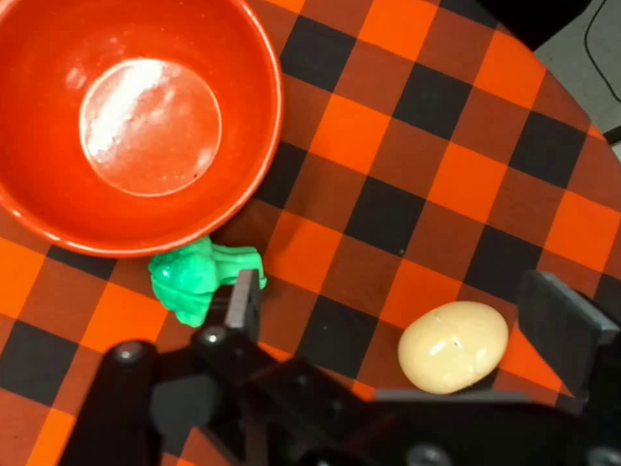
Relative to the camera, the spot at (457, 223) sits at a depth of 30.3 centimetres.
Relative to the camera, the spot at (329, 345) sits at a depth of 29.1 centimetres.
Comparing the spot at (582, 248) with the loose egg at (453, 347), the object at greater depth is the spot at (582, 248).
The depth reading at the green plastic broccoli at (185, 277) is 24.2 centimetres.
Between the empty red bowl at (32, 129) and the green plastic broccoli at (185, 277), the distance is 12.8 centimetres.
